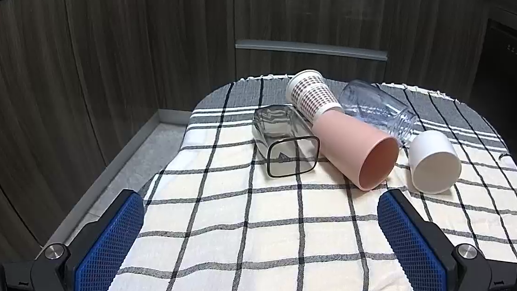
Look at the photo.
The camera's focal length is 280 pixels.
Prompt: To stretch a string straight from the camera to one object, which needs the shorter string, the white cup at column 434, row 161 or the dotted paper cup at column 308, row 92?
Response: the white cup

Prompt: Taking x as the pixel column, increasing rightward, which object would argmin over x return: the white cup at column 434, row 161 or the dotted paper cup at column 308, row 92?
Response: the dotted paper cup

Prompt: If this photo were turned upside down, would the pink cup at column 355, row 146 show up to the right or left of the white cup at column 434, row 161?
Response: right

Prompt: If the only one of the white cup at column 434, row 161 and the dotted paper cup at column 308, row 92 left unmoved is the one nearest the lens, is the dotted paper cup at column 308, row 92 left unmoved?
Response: no

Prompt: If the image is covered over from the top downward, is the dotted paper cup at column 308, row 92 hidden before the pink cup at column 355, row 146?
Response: yes

